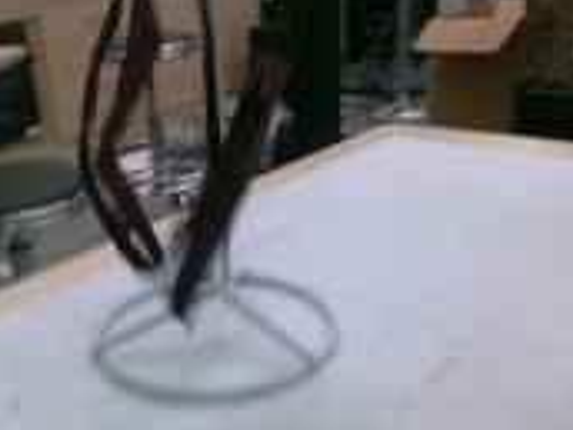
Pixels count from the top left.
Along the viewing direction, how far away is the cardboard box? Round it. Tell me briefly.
Roughly 240 cm.
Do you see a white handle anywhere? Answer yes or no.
No
